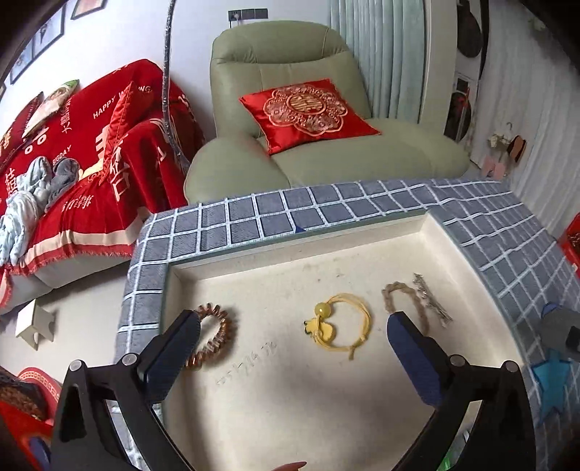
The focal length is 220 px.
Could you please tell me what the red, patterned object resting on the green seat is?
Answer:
It is a cushion with a light decorative design.
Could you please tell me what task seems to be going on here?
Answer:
Sorting or picking up small bands
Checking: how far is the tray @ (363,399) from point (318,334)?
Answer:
Around 6.4cm
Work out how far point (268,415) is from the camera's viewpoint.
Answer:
Around 12.8cm
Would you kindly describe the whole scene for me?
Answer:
A shallow, light-coloured tray holding several small bands sits on a table with a grey checked cloth, with dark gripper fingers on either side. Behind the table is a pale green armchair with a red patterned cushion. A sofa with a red cover is on the left, and curtains hang in the background.
